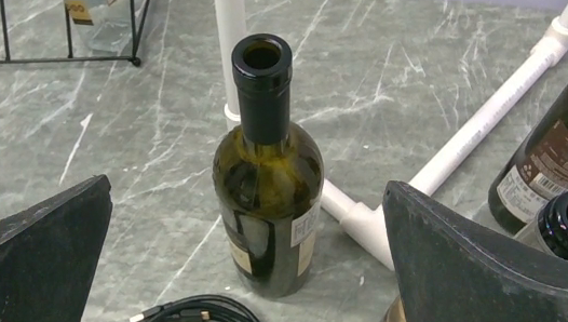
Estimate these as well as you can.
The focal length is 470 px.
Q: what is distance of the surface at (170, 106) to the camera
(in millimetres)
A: That's 568 millimetres.
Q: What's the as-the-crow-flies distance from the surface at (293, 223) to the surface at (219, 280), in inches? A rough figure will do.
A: Straight line: 7 inches.
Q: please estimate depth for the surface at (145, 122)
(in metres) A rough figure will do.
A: It's 0.56 metres away.
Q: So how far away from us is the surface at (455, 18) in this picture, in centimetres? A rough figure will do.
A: Close to 65 centimetres.
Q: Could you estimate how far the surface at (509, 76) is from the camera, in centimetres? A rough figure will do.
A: Its depth is about 59 centimetres.
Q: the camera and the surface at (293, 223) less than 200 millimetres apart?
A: nope
